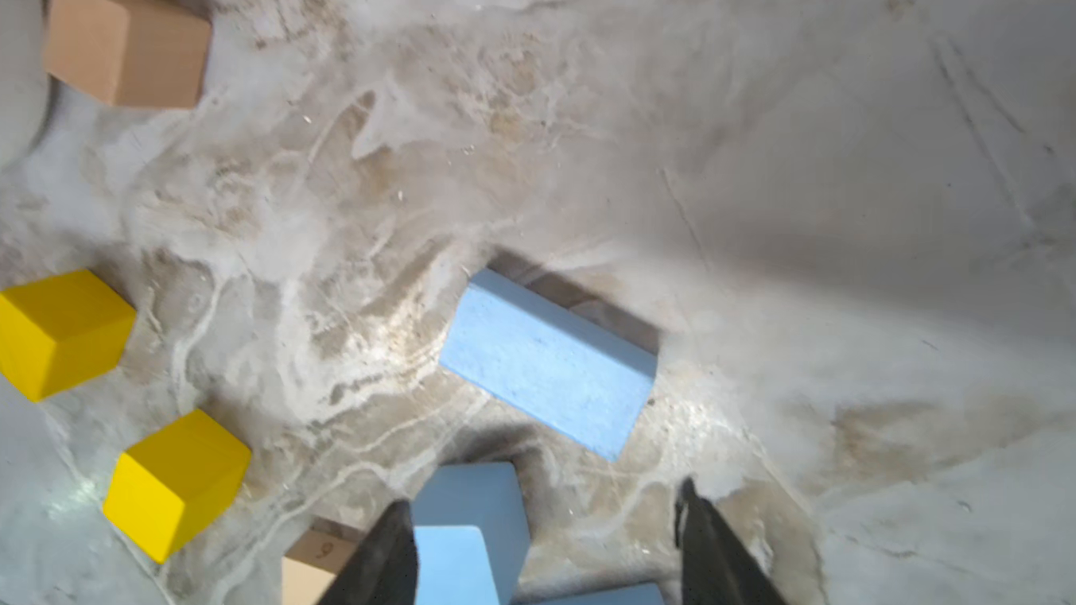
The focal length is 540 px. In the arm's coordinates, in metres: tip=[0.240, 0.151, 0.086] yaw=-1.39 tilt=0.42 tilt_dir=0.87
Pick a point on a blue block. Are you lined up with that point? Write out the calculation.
Blue block: pixel (553, 364)
Going straight down, the gripper lands at: (610, 386)
Offset right in the picture ≈ -0.016 m
Offset up in the picture ≈ 0.005 m
Picture right, in the arm's axes = (cos(yaw), sin(yaw)) = (cos(-1.39), sin(-1.39)) = (0.180, -0.984)
Picture up, in the arm's axes = (-sin(yaw), cos(yaw)) = (0.984, 0.180)
Move = offset right · picture right + offset up · picture up = -0.016 · (0.180, -0.984) + 0.005 · (0.984, 0.180) = (0.002, 0.017) m
Target = tip + move = (0.240, 0.151) + (0.002, 0.017) = (0.242, 0.168) m
Length of the move = √(0.002² + 0.017²) = 0.017 m
Lined up (within 0.02 m)? 0.017 < 0.02, so yes
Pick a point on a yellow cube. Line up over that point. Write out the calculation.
Yellow cube: pixel (176, 477)
Going straight down, the gripper lands at: (610, 386)
Offset right in the picture ≈ -0.150 m
Offset up in the picture ≈ -0.045 m
Picture right, in the arm's axes = (cos(yaw), sin(yaw)) = (cos(-1.39), sin(-1.39)) = (0.180, -0.984)
Picture up, in the arm's axes = (-sin(yaw), cos(yaw)) = (0.984, 0.180)
Move = offset right · picture right + offset up · picture up = -0.150 · (0.180, -0.984) + (-0.045) · (0.984, 0.180) = (-0.071, 0.139) m
Target = tip + move = (0.240, 0.151) + (-0.071, 0.139) = (0.169, 0.290) m
Length of the move = √((-0.071)² + 0.139²) = 0.156 m
Lined up before moving (within 0.02 m)? 0.156 ≥ 0.02, so no
